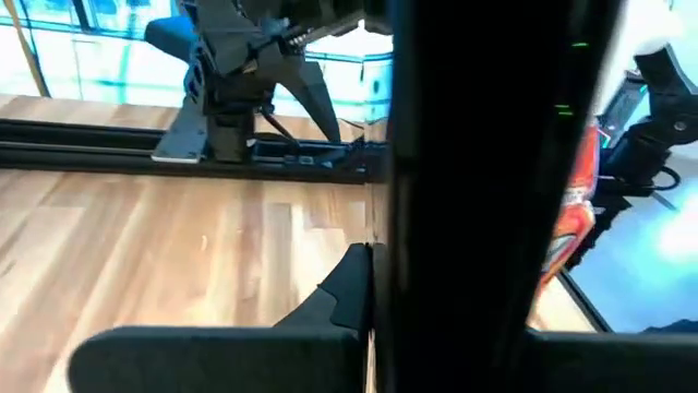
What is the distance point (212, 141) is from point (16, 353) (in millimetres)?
250

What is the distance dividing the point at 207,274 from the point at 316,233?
0.12 m

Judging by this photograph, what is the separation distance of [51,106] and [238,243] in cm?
37.1

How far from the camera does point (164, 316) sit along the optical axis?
0.934 feet

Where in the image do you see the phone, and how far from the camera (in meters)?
(492, 197), 0.046 meters

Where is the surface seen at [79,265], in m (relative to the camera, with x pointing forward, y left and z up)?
(0.308, 0.241, -0.058)

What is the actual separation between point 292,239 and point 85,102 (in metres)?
0.40

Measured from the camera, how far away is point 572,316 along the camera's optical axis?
0.36 metres

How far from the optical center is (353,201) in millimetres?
453

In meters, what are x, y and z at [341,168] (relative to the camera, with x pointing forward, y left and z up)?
(0.470, 0.014, 0.042)

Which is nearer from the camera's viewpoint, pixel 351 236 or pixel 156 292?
pixel 156 292

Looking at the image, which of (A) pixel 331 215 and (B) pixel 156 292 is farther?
(A) pixel 331 215

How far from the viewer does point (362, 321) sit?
6.3 centimetres

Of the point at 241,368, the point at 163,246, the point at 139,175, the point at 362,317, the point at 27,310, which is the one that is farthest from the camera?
the point at 139,175

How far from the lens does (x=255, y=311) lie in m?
0.30

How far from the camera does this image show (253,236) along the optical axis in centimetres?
37.3

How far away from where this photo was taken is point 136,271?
31.4 centimetres

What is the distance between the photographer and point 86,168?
405 mm
